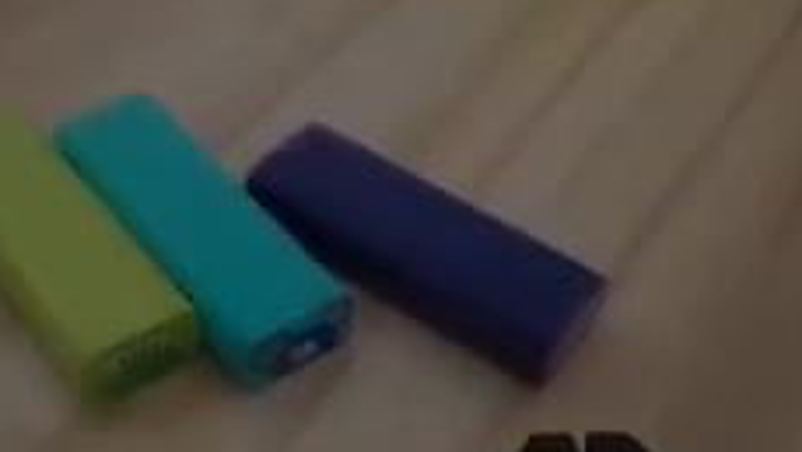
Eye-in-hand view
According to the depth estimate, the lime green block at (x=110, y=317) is 21 cm from the camera.
